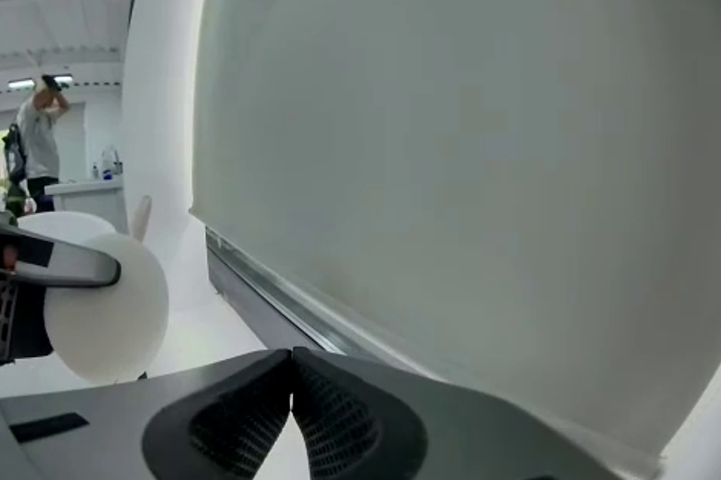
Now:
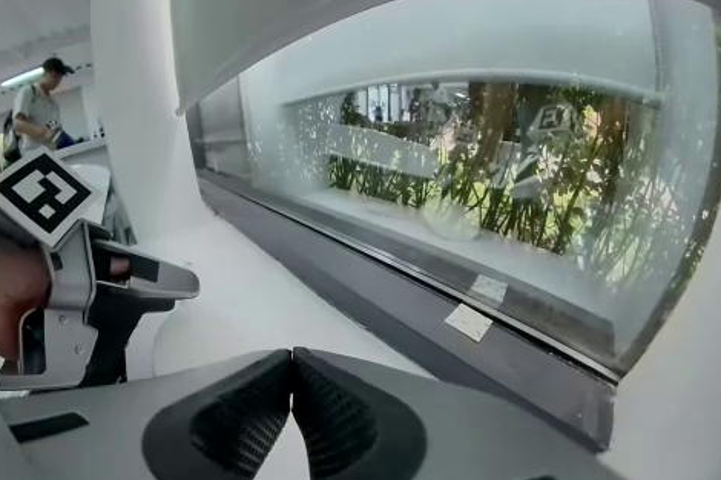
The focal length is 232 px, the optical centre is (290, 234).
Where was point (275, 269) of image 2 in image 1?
hidden
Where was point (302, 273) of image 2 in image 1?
hidden
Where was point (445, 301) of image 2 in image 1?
hidden
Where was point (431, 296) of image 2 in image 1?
hidden
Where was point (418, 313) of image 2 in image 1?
hidden
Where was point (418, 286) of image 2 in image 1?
hidden
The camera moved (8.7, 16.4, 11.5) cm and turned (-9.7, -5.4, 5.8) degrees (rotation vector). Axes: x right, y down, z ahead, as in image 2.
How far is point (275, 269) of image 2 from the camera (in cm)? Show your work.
In image 1: hidden, so can't triangulate
Depth by eye: about 41.1 cm
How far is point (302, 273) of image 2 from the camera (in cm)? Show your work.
In image 1: hidden, so can't triangulate
Depth by eye: about 36.3 cm
